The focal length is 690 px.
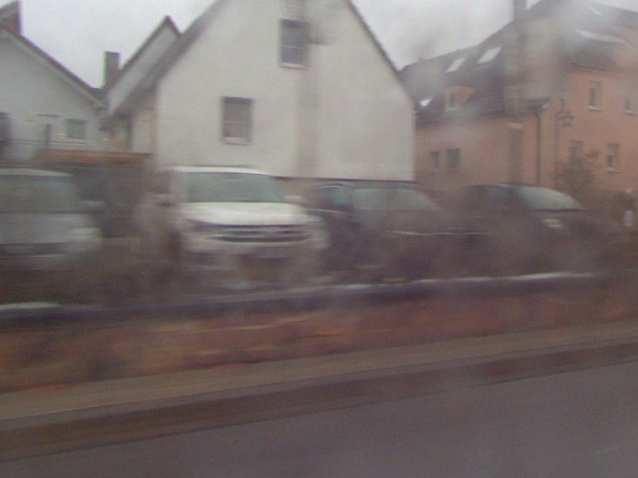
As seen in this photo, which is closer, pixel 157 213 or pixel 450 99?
pixel 157 213

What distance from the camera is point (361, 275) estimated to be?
5934mm

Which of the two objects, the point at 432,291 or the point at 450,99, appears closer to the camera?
the point at 432,291

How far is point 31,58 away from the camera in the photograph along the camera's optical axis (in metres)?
32.0

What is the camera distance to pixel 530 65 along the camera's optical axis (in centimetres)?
860

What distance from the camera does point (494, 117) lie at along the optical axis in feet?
101

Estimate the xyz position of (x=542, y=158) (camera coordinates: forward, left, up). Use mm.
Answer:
(28455, -9495, 3255)

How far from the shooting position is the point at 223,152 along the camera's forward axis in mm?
20363

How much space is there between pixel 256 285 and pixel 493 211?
2855mm

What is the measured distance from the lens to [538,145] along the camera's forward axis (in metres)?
28.4

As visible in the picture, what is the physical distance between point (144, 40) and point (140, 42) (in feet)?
0.79

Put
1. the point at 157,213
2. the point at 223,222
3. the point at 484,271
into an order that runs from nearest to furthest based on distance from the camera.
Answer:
the point at 157,213
the point at 484,271
the point at 223,222

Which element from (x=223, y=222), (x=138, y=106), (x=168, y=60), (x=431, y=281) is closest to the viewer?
(x=431, y=281)

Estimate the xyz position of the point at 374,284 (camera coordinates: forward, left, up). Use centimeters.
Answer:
(587, -48, -37)

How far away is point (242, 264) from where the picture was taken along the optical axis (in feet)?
21.3

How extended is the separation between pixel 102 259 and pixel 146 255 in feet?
1.15

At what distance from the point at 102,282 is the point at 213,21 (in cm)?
1629

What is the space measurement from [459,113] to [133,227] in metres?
29.2

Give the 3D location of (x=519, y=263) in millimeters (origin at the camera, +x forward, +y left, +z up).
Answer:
(6964, -2049, -240)

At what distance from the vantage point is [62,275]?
506cm

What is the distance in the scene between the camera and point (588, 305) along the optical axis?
6.71 m

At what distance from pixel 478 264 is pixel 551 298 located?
2.44ft
